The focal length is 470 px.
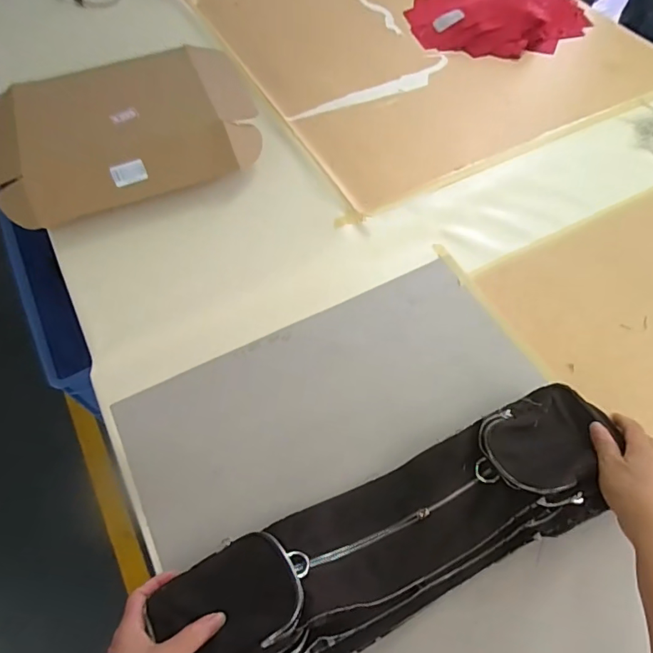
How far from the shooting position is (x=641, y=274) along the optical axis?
704mm

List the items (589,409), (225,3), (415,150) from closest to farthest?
1. (589,409)
2. (415,150)
3. (225,3)

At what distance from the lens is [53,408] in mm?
1757

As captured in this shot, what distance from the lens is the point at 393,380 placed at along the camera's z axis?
1.957 ft

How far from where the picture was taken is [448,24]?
3.309 feet

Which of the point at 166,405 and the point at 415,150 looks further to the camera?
the point at 415,150

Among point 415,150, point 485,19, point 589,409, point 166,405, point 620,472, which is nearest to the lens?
point 620,472

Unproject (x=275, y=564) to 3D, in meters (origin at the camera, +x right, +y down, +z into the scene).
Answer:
(-0.050, 0.235, 0.452)

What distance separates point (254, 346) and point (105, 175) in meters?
0.352

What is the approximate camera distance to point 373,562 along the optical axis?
48.9 cm

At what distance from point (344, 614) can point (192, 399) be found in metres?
0.313

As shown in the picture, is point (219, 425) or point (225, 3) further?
point (225, 3)

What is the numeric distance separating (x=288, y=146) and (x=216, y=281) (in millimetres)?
277

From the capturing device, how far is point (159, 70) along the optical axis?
0.762 metres

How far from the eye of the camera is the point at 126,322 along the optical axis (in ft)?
2.165

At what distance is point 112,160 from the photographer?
0.737 meters

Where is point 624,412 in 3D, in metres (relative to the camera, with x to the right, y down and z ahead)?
(0.386, 0.112, 0.604)

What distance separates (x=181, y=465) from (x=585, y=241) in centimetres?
66.5

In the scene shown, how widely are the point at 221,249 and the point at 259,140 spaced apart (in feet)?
0.686

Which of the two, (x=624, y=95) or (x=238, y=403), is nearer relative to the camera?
(x=238, y=403)

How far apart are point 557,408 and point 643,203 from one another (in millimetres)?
412

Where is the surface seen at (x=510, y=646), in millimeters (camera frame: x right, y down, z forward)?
(191, 334, 472)

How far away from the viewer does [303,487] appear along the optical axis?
21.44 inches
